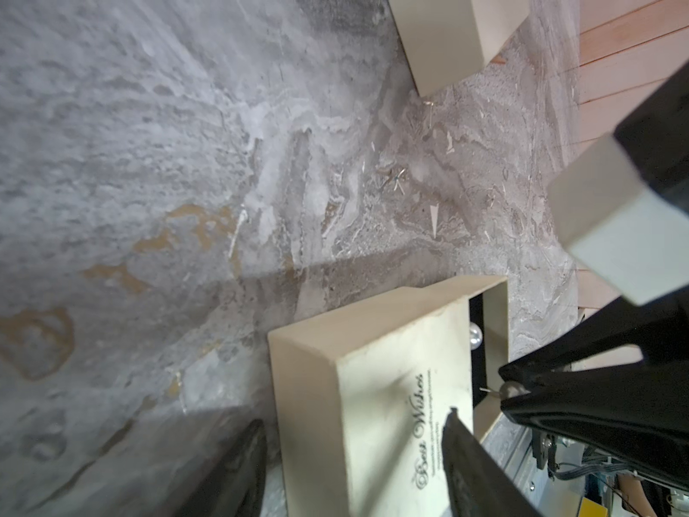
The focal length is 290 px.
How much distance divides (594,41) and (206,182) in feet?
2.549

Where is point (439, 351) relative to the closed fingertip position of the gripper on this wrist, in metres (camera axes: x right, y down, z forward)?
(0.032, -0.020, 0.011)

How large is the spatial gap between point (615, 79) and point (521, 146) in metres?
0.459

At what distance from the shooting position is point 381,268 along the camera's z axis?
5.47 inches

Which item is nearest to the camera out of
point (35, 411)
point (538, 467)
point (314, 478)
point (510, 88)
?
point (35, 411)

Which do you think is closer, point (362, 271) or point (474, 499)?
point (474, 499)

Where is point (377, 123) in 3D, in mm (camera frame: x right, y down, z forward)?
(16, -59, 136)

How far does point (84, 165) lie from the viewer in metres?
0.068

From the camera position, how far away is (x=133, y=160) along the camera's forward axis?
74 mm

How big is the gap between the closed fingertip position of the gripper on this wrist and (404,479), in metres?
0.021

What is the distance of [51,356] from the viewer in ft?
0.211

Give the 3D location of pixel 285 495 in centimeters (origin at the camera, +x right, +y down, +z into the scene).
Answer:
(-2.1, 8.0, 10.3)

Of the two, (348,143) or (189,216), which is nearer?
(189,216)

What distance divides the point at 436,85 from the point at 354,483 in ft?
0.537

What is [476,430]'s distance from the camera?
0.493 feet

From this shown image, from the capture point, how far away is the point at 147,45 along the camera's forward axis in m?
0.076

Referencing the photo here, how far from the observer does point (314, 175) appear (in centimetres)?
11.1

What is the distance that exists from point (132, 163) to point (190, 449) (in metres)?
0.074

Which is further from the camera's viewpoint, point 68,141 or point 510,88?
point 510,88

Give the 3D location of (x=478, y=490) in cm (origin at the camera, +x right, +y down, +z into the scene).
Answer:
(3.1, 5.1, 6.5)

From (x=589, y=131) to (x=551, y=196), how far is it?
67.8cm

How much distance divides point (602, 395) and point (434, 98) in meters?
0.159

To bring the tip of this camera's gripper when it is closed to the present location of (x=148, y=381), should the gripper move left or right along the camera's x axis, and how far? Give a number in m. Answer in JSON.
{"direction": "left", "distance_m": 0.054}

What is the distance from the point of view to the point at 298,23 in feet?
0.350

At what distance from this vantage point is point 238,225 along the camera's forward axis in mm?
92

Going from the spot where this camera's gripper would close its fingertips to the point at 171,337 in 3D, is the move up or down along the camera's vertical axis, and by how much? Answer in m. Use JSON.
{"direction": "up", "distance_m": 0.032}

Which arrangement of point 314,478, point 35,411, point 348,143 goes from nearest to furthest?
point 35,411 → point 314,478 → point 348,143
